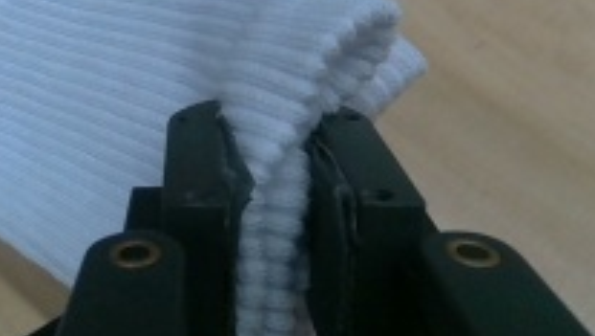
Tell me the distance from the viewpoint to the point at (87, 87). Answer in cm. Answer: 12.8 cm.
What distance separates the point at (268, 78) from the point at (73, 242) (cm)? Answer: 5.3 cm.
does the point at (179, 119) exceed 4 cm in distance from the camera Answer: Yes.
